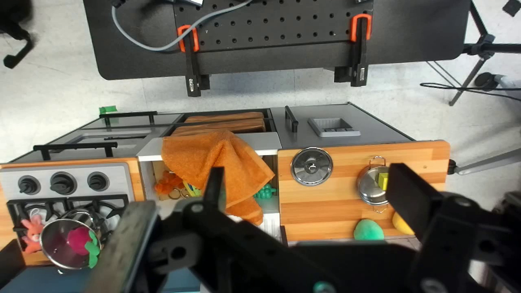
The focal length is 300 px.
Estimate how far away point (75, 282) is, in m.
0.678
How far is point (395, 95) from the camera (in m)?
1.363
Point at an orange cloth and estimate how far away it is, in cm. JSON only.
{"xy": [194, 153], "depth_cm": 70.4}
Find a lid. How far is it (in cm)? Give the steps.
Position in the image: (311, 163)
Edges: (290, 166), (332, 166)
Apparent size = 332 - 290 = 42 px
Real size ≈ 10.1 cm
Depth = focal length * real size / apparent size = 300 * 10.1 / 42 = 72.1 cm
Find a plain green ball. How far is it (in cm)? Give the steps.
Position in the image: (368, 230)
Edges: (354, 229), (381, 229)
Apparent size = 381 - 354 = 27 px
Real size ≈ 6.9 cm
Depth = focal length * real size / apparent size = 300 * 6.9 / 27 = 76.7 cm
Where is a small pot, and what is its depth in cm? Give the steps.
Position in the image: (371, 193)
Edges: (372, 205), (373, 157)
Apparent size = sqrt((373 - 372)^2 + (205 - 157)^2) = 48 px
Real size ≈ 12.5 cm
Depth = focal length * real size / apparent size = 300 * 12.5 / 48 = 78.1 cm
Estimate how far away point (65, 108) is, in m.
1.202
